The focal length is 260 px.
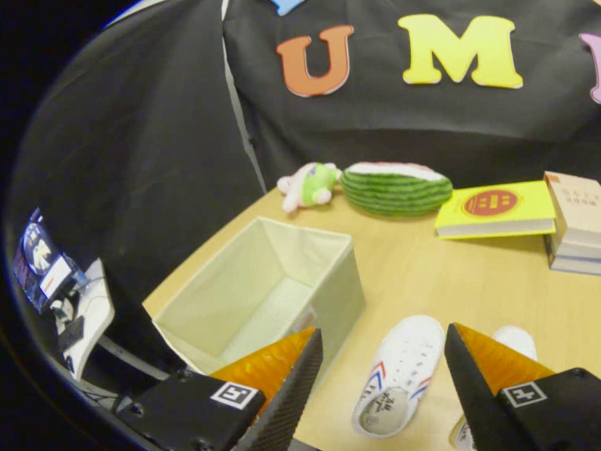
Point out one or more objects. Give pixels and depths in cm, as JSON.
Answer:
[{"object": "yellow book", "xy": [497, 211], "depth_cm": 41.8}, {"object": "pale green fabric storage box", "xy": [244, 313], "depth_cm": 46.7}, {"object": "watermelon-shaped cushion", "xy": [395, 188], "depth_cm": 55.2}, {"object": "wooden table", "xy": [471, 290], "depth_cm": 36.8}, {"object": "small plush toy", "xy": [307, 184], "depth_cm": 72.5}]

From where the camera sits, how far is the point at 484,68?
17.65 inches

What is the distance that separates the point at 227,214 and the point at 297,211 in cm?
51.8

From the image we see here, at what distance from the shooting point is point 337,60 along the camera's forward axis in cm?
70.8

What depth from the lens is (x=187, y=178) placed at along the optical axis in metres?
1.021

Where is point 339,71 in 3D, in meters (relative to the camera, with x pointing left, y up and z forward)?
(-0.080, 0.603, 0.730)

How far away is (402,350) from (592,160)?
82.3 centimetres

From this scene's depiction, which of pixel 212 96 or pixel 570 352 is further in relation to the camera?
pixel 212 96

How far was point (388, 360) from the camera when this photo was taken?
0.864 ft

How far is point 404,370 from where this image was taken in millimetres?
240

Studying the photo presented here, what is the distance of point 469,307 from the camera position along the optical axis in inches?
13.42

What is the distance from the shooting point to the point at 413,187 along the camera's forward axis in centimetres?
53.7

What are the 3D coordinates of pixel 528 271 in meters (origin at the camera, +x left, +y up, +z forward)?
(-0.430, -0.102, 0.342)

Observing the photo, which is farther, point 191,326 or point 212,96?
point 212,96

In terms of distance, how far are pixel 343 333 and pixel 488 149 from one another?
701 mm

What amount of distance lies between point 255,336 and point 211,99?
3.412ft

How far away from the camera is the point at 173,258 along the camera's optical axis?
1052mm

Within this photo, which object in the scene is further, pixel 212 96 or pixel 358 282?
pixel 212 96
